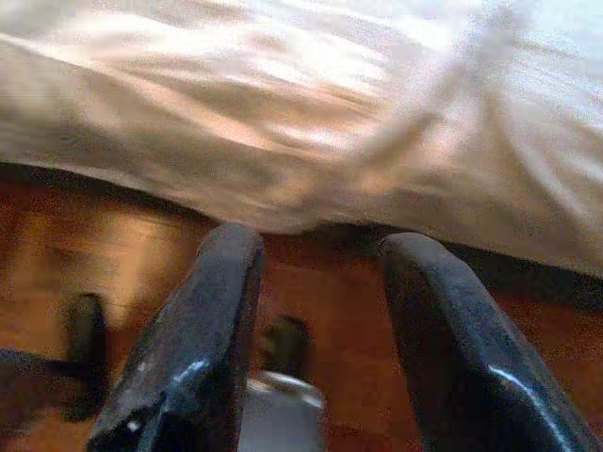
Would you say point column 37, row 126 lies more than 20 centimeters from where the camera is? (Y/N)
Y
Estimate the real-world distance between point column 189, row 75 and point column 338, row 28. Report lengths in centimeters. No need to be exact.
approximately 11 centimeters
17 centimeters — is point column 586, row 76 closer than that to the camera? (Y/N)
N
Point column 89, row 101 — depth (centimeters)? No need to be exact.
approximately 27 centimeters
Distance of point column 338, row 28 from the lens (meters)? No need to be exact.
approximately 0.26 meters
